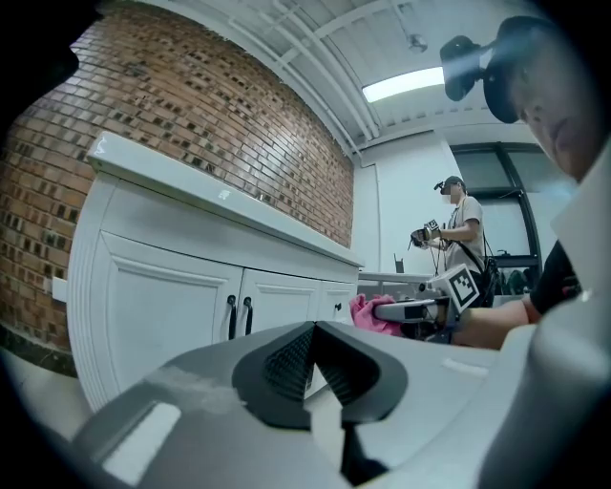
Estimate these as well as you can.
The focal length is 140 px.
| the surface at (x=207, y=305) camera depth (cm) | 24 |
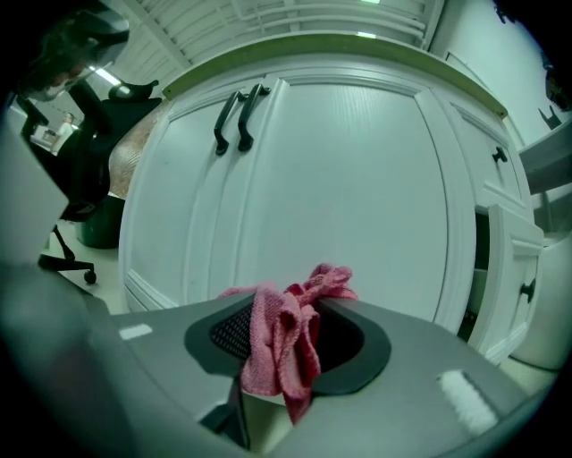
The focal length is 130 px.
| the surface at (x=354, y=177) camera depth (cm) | 11 |
